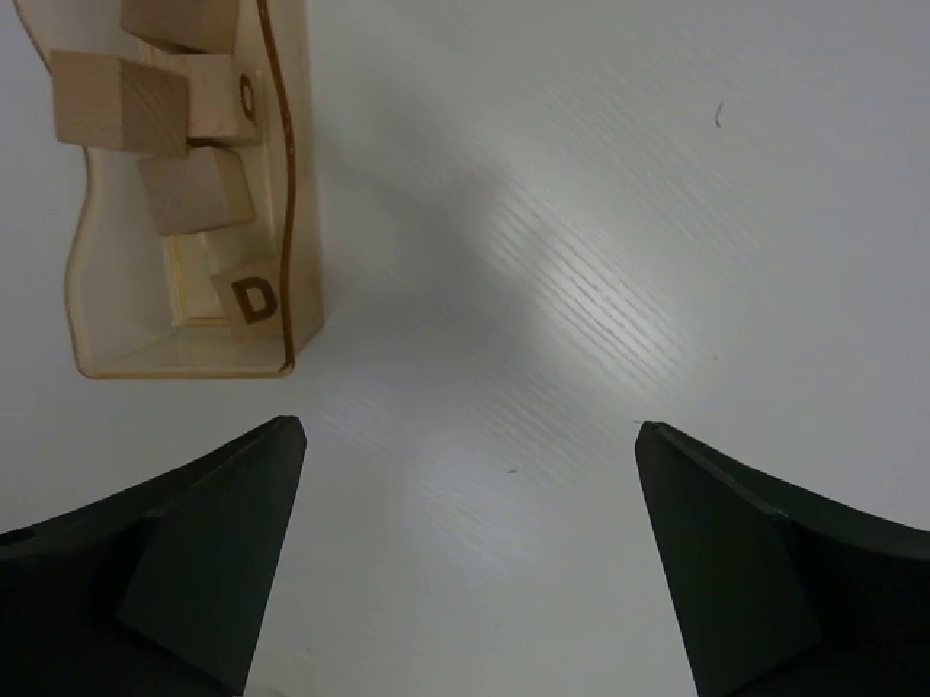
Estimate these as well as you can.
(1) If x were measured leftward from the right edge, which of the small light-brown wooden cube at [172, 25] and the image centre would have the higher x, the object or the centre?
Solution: the object
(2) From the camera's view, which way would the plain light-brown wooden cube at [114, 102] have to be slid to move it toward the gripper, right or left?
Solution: right
